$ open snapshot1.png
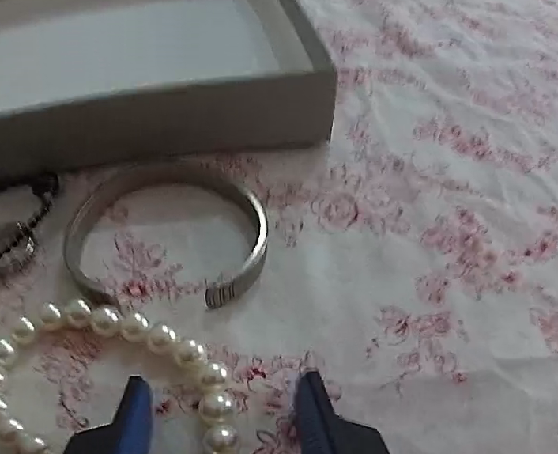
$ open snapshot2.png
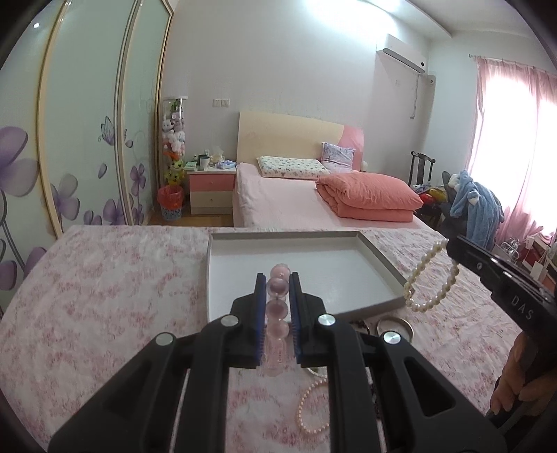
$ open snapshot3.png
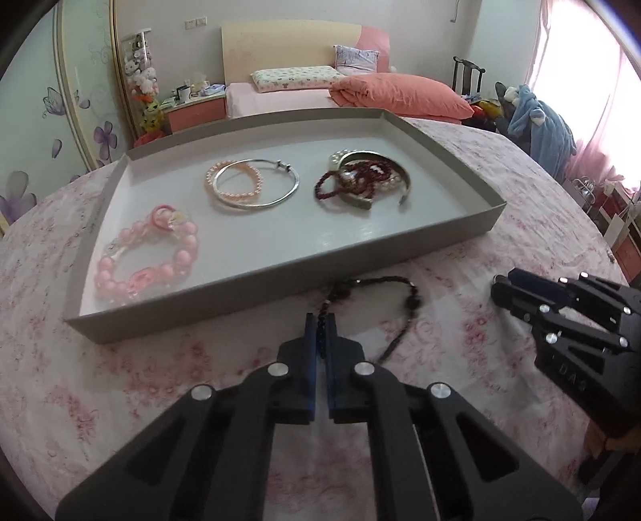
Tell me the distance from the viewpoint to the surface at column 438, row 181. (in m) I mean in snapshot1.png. 0.188 meters
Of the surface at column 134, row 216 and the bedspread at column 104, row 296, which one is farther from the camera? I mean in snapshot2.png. the surface at column 134, row 216
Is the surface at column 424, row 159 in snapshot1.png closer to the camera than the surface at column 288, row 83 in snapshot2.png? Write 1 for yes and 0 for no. 1
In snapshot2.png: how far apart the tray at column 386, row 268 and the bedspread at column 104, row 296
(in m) 0.504 meters
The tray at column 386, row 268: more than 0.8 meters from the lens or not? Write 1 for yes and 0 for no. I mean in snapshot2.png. 0
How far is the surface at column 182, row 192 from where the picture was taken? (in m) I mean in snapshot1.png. 0.178 meters
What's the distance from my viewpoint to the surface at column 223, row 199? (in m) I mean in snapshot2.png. 2.024 meters
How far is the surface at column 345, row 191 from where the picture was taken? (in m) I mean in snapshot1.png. 0.182 meters
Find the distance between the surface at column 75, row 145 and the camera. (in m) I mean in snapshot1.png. 0.173 meters
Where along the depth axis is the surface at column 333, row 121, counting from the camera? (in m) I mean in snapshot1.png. 0.191 meters
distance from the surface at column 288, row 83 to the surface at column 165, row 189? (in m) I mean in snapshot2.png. 1.683 meters
